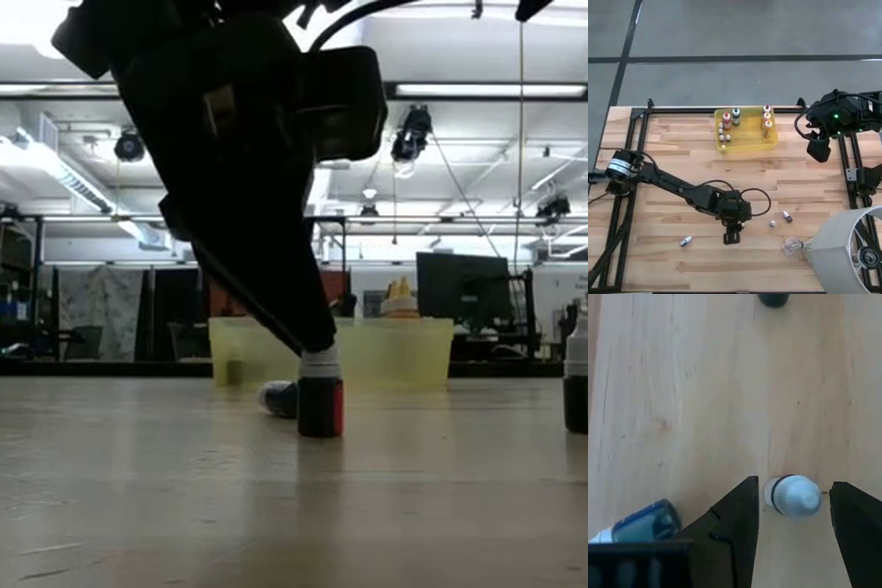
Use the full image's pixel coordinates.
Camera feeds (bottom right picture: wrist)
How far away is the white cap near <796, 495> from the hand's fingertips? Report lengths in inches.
roughly 0.3 inches
